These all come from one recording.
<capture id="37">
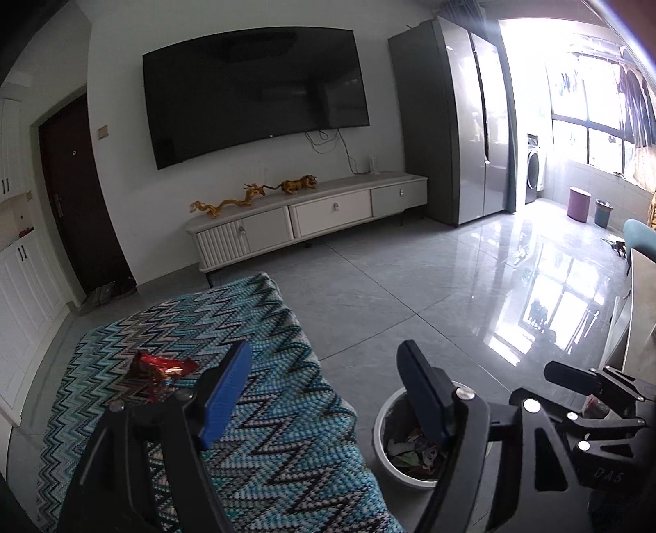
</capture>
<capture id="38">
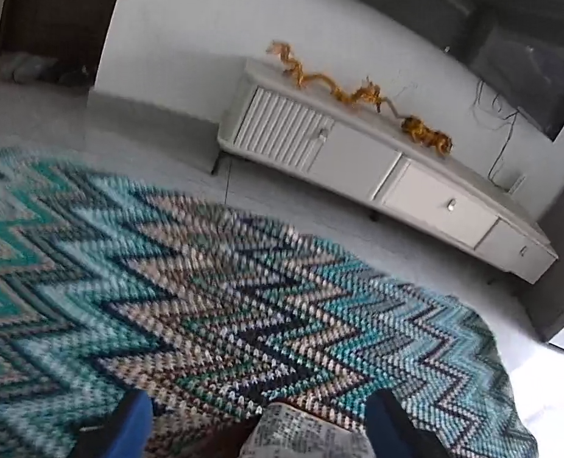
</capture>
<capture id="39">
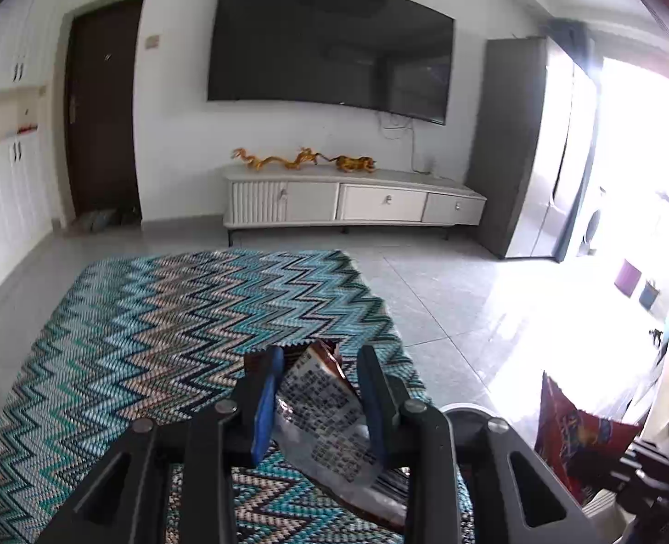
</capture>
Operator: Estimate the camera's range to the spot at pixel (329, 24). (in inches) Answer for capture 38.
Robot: Around 51.0 inches
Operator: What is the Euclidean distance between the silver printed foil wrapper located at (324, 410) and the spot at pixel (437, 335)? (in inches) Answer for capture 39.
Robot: Around 44.2 inches
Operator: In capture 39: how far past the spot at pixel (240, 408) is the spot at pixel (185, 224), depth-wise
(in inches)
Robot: Around 61.5 inches
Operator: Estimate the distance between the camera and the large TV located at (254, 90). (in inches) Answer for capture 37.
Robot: Around 50.7 inches
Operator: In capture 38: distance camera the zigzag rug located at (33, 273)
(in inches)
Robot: Around 7.9 inches
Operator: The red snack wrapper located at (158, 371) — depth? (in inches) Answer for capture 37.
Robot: Around 11.0 inches
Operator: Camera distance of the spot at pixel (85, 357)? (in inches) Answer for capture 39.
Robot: Around 10.3 inches
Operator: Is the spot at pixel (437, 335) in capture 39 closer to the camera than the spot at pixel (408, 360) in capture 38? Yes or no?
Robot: No
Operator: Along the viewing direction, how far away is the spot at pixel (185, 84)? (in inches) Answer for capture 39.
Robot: Around 46.6 inches
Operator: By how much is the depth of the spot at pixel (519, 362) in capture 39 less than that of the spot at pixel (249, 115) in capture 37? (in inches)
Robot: 14.2 inches
